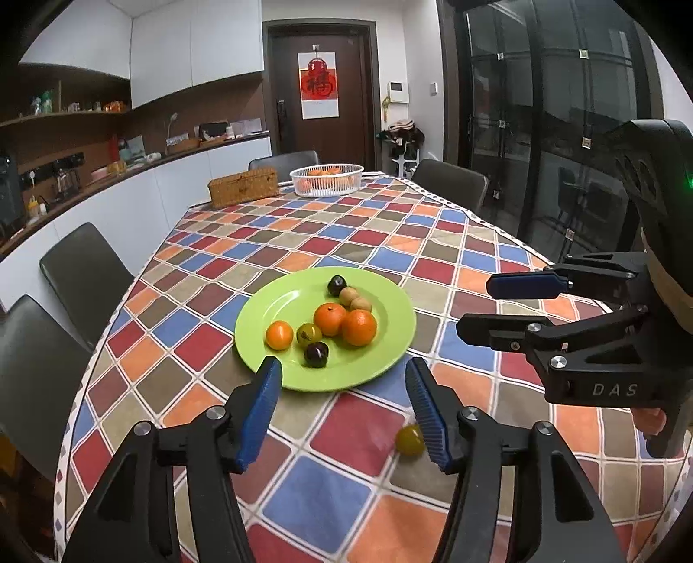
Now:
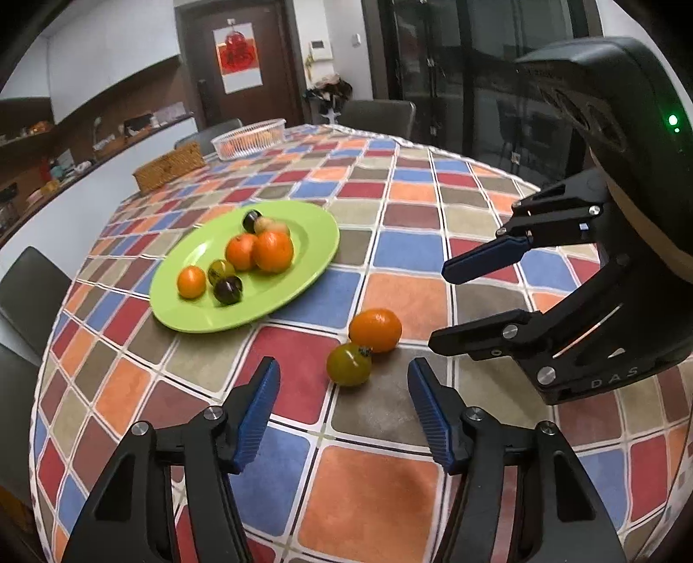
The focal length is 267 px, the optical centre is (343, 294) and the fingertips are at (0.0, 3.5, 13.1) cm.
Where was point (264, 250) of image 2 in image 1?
[353, 326]
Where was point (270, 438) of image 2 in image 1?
[340, 483]
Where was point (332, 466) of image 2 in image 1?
[385, 509]
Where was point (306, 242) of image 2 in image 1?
[386, 322]
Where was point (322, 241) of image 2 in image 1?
[401, 326]
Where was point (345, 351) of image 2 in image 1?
[411, 429]
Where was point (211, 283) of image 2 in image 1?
[299, 342]
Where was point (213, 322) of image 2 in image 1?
[299, 381]
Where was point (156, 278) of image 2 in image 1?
[240, 317]
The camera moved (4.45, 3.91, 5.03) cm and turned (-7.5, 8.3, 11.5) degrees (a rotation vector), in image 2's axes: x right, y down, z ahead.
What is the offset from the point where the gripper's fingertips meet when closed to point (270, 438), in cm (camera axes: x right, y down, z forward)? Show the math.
Same point in image 1: (340, 483)
Lens distortion: too large to triangulate
Depth ≈ 14.4 cm
Right of the camera ≈ -4.6 cm
Down from the camera ≈ 8.9 cm
Offset = (right, down, depth) − fingertips = (-4.6, 8.9, 14.4) − (0.0, 3.5, 13.1) = (-4.6, 5.4, 1.3) cm
Between the fingers? no
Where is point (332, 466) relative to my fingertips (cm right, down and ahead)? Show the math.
Same point in image 1: (385, 509)
Lens distortion: too large to triangulate
Depth ≈ 12.9 cm
Right of the camera ≈ -0.6 cm
Down from the camera ≈ 9.8 cm
Offset = (right, down, depth) − fingertips = (-0.6, 9.8, 12.9) − (0.0, 3.5, 13.1) = (-0.6, 6.3, -0.2) cm
Between the fingers? no
